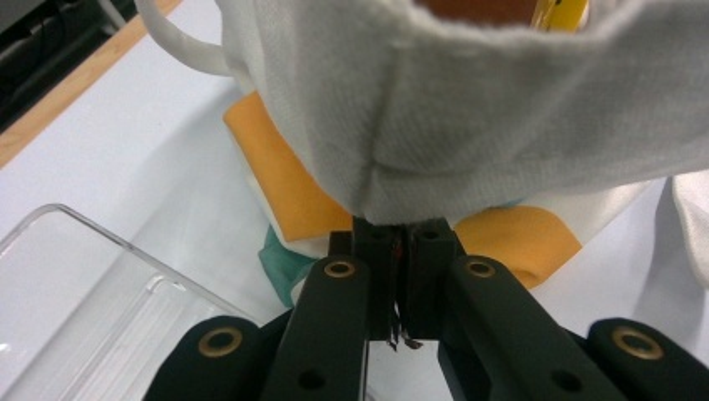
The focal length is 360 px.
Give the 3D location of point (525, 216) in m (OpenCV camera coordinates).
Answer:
(0.076, 0.007, 0.160)

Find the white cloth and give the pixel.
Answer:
(504, 126)

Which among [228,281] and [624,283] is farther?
[228,281]

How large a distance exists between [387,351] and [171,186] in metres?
0.175

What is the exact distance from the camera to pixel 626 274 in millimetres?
166

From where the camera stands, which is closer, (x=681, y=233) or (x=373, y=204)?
(x=373, y=204)

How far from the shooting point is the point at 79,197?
251 mm

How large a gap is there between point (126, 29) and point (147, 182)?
0.251m

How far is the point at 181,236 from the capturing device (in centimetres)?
22.1

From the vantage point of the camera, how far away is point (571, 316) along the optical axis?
0.162 metres

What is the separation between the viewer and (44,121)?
0.333 metres

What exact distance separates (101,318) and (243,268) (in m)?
0.085

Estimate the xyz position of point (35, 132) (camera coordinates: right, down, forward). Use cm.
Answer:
(-28.9, -6.2, 32.7)

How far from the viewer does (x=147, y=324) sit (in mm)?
195

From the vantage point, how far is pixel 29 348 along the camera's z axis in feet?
0.655

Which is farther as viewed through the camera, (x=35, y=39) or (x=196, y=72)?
(x=35, y=39)

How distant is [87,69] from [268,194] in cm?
33.5

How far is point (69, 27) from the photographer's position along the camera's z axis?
1.627m
